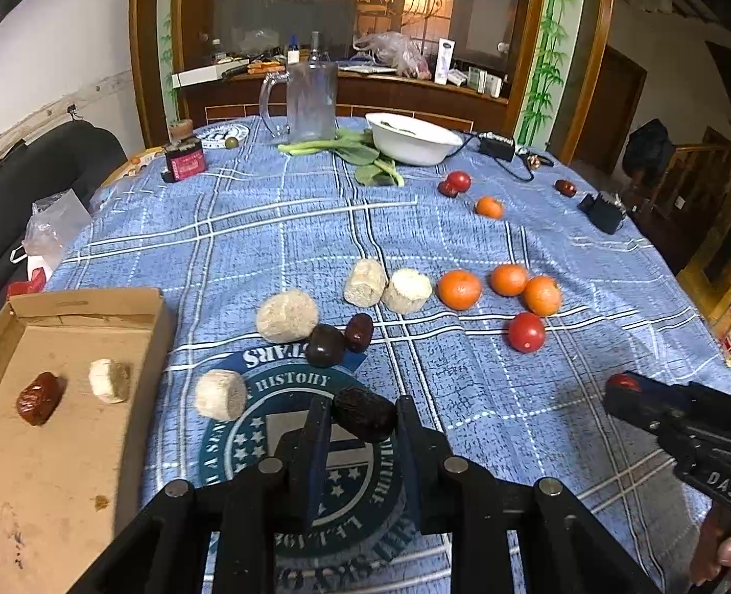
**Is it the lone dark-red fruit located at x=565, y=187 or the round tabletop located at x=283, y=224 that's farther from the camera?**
The lone dark-red fruit is more distant.

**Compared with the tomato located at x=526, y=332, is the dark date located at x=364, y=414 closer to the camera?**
yes

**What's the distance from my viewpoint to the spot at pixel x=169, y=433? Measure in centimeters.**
The spot at pixel x=169, y=433 sits about 14.8 cm away.

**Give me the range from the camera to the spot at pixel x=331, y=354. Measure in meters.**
It's 0.189 m away.

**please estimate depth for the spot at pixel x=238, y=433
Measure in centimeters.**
15.9 cm, roughly.

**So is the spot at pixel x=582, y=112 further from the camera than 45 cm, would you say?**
yes

